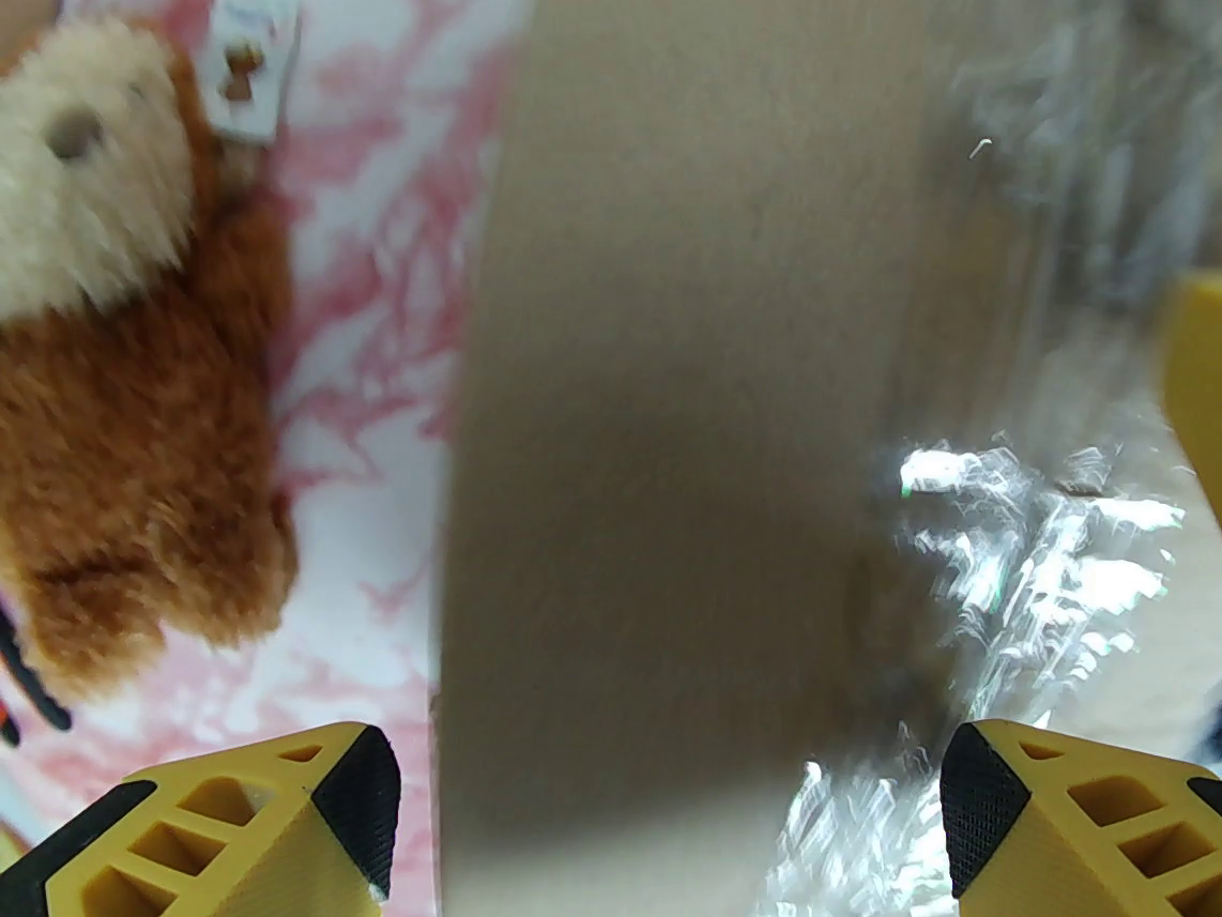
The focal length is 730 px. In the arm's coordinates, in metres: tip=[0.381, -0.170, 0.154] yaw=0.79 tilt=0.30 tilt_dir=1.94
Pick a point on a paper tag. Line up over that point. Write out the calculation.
Paper tag: at (254, 19)
Where the gripper would land: (574, 463)
Offset right in the image ≈ -0.107 m
Offset up in the image ≈ 0.149 m
Image right, in the arm's axes = (cos(yaw), sin(yaw)) = (cos(0.79), sin(0.79)) = (0.704, 0.710)
Image up, in the arm's axes = (-sin(yaw), cos(yaw)) = (-0.710, 0.704)
Move = offset right × image right + offset up × image up = -0.107 × (0.704, 0.710) + 0.149 × (-0.710, 0.704) = (-0.181, 0.029) m
New position = tip + move = (0.381, -0.170) + (-0.181, 0.029) = (0.200, -0.141) m
Length of the move = √((-0.181)² + 0.029²) = 0.183 m
Lined up already (within 0.02 m)? 0.183 ≥ 0.02, so no
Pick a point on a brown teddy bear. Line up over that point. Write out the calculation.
Brown teddy bear: at (144, 278)
Where the gripper would land: (574, 463)
Offset right in the image ≈ -0.110 m
Offset up in the image ≈ 0.067 m
Image right, in the arm's axes = (cos(yaw), sin(yaw)) = (cos(0.79), sin(0.79)) = (0.704, 0.710)
Image up, in the arm's axes = (-sin(yaw), cos(yaw)) = (-0.710, 0.704)
Move = offset right × image right + offset up × image up = -0.110 × (0.704, 0.710) + 0.067 × (-0.710, 0.704) = (-0.125, -0.031) m
New position = tip + move = (0.381, -0.170) + (-0.125, -0.031) = (0.256, -0.201) m
Length of the move = √((-0.125)² + (-0.031)²) = 0.129 m
Lined up already (within 0.02 m)? 0.129 ≥ 0.02, so no
